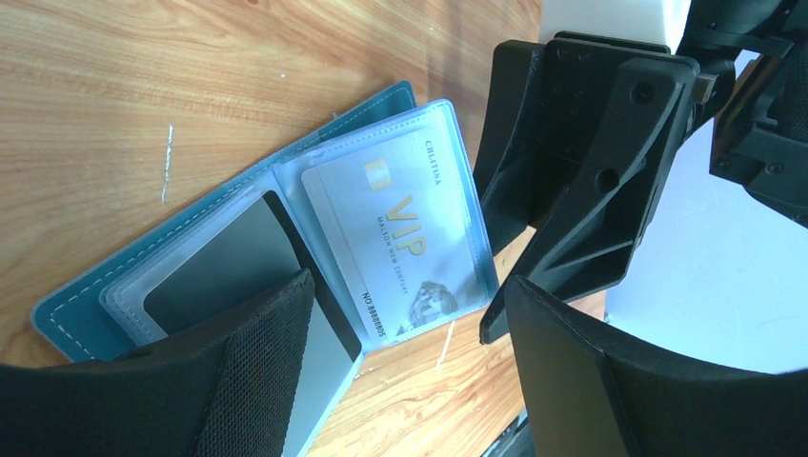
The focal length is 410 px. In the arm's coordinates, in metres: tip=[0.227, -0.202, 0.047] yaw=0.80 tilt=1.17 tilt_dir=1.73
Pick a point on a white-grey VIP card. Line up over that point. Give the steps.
White-grey VIP card: at (405, 238)
Going straight down, the gripper lands at: (378, 279)
Error right in the image ~ 0.004 m
Error up in the image ~ 0.015 m
Image right, in the arm's axes = (cos(yaw), sin(yaw)) = (cos(0.80), sin(0.80)) = (0.697, 0.717)
Image up, in the arm's axes = (-sin(yaw), cos(yaw)) = (-0.717, 0.697)
Move = error right * image right + error up * image up = 0.004 * (0.697, 0.717) + 0.015 * (-0.717, 0.697) = (-0.008, 0.013) m
New position = tip + move = (0.227, -0.202) + (-0.008, 0.013) = (0.219, -0.189) m
Distance to move = sqrt((-0.008)**2 + 0.013**2) = 0.015 m
Lined up before the move (within 0.02 m)? 0.015 < 0.02, so yes
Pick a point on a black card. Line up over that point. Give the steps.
Black card: at (224, 267)
Going straight down, the gripper lands at: (378, 279)
Error right in the image ~ -0.054 m
Error up in the image ~ 0.008 m
Image right, in the arm's axes = (cos(yaw), sin(yaw)) = (cos(0.80), sin(0.80)) = (0.697, 0.717)
Image up, in the arm's axes = (-sin(yaw), cos(yaw)) = (-0.717, 0.697)
Move = error right * image right + error up * image up = -0.054 * (0.697, 0.717) + 0.008 * (-0.717, 0.697) = (-0.043, -0.033) m
New position = tip + move = (0.227, -0.202) + (-0.043, -0.033) = (0.184, -0.235) m
Distance to move = sqrt((-0.043)**2 + (-0.033)**2) = 0.054 m
Lined up before the move (within 0.02 m)? 0.054 >= 0.02, so no
